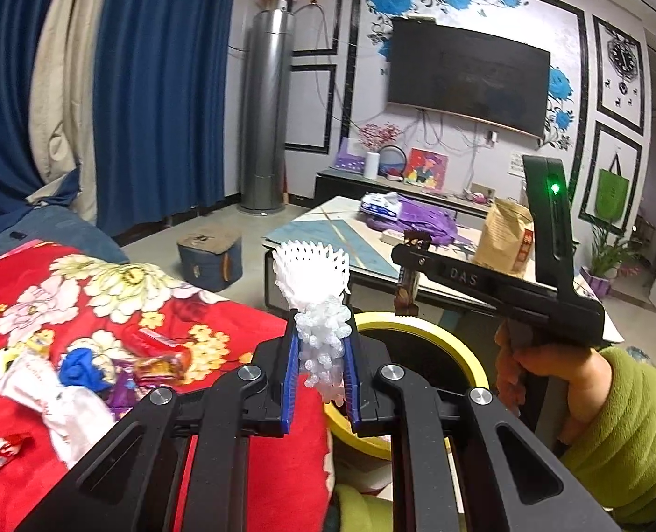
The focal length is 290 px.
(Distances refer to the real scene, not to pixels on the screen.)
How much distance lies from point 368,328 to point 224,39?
2296 mm

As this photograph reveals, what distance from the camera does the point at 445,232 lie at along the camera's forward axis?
1.046 meters

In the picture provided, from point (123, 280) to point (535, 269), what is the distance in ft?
1.551

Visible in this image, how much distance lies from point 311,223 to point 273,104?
150.4 cm

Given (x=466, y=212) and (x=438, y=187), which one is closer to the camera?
(x=466, y=212)

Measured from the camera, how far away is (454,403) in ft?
0.232

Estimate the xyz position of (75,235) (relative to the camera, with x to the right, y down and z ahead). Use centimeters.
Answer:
(-86.5, -9.2, 70.1)

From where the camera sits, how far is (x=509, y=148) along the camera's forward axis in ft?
5.549

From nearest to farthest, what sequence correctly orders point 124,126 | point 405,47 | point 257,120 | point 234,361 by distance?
point 234,361, point 124,126, point 405,47, point 257,120

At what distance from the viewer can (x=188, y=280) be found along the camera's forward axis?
4.460ft

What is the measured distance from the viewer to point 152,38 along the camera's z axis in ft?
3.711

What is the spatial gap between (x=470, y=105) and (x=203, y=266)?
6.639 feet

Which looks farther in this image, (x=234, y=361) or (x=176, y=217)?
(x=176, y=217)

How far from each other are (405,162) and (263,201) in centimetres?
122.0

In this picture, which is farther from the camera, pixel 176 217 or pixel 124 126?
pixel 176 217

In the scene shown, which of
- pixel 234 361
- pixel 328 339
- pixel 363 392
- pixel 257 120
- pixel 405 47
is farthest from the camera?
pixel 257 120

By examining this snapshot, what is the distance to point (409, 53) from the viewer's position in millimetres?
1650

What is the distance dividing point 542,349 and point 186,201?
2286mm

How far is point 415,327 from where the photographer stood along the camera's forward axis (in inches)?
18.79

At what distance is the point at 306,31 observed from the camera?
1901mm

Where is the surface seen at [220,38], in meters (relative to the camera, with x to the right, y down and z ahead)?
(-0.796, -1.709, 1.541)

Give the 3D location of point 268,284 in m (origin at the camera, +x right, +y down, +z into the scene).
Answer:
(-0.210, 0.067, 1.000)

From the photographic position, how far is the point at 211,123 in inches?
73.38
